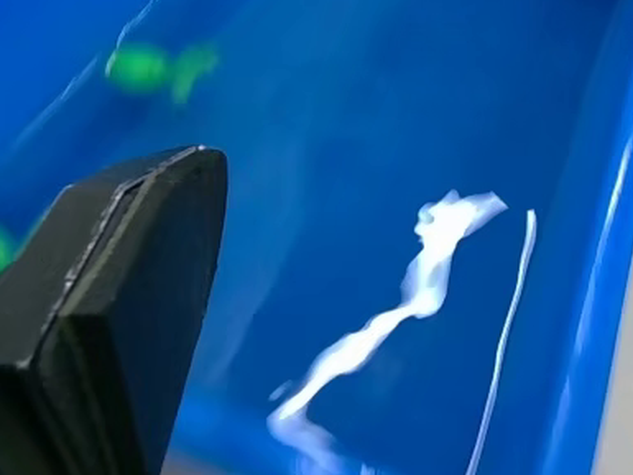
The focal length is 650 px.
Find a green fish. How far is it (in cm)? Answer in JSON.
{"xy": [138, 68], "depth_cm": 22.7}
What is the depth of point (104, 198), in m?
0.07
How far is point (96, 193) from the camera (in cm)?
7.1
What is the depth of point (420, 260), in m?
0.21
